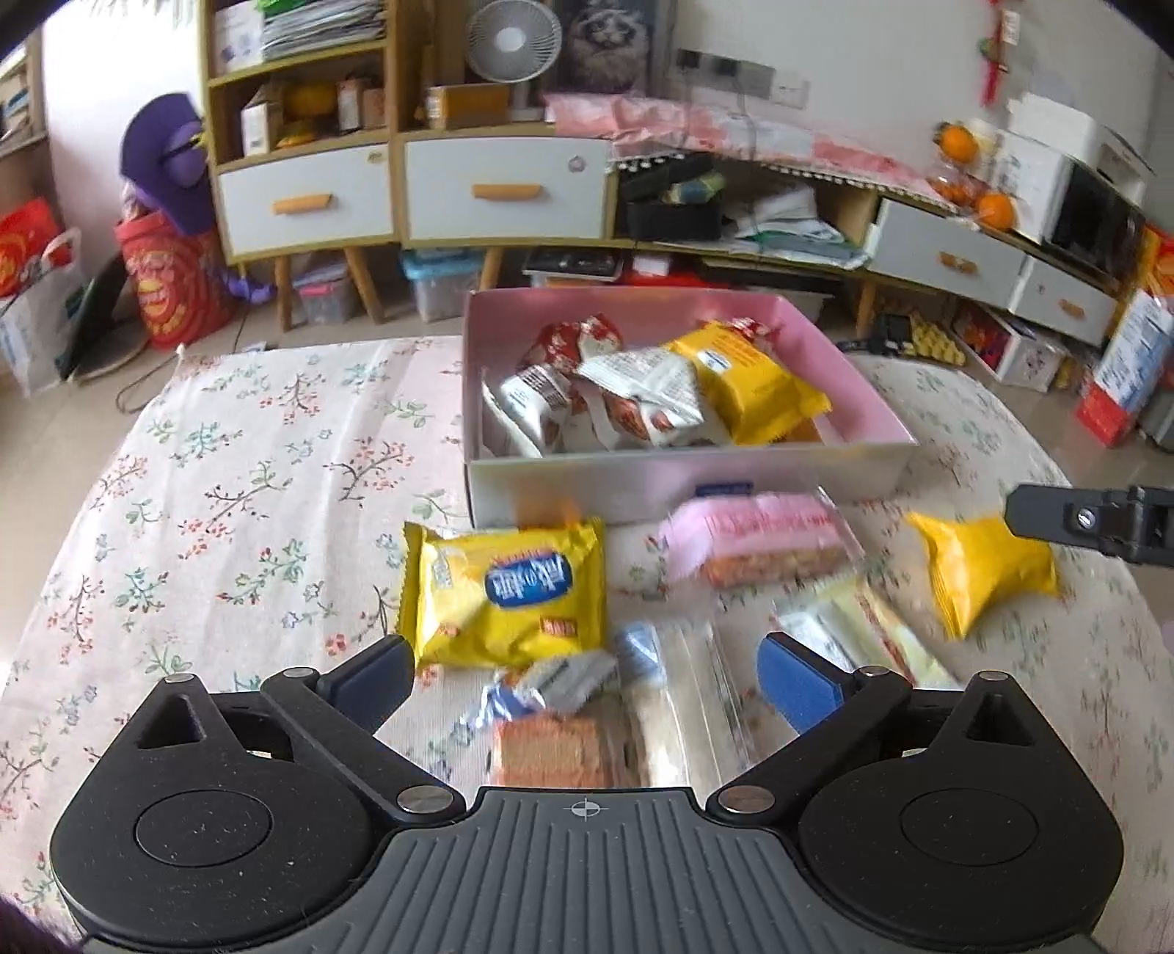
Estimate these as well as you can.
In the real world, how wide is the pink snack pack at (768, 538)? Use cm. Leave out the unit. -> 4.2
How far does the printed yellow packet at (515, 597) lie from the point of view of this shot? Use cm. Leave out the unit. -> 20.4
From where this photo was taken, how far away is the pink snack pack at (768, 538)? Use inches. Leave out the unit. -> 9.4
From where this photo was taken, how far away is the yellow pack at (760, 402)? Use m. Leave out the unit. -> 0.292
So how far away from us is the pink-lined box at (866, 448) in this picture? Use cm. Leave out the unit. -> 26.6
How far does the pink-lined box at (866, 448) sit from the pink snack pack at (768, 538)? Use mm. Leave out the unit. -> 85
